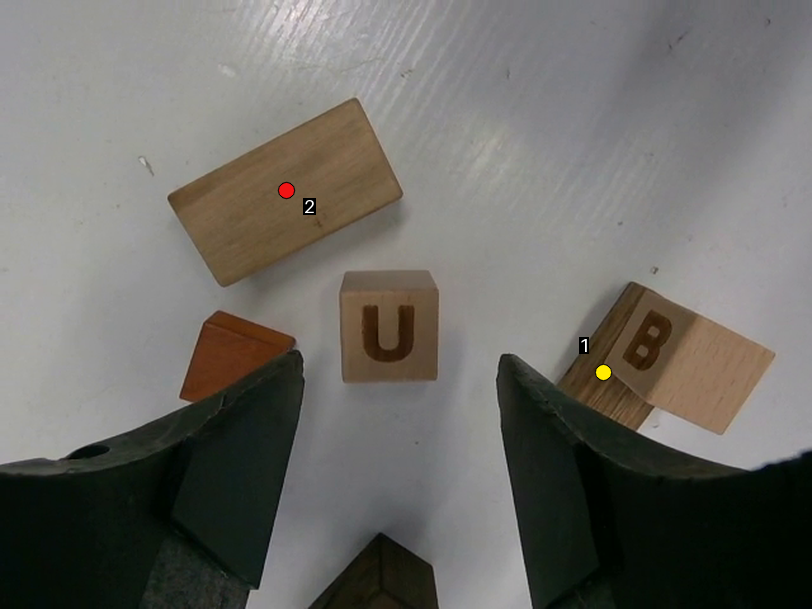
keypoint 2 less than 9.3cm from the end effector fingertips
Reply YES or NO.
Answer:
YES.
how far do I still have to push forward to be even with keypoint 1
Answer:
1.2cm.
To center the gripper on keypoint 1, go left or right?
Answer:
Right.
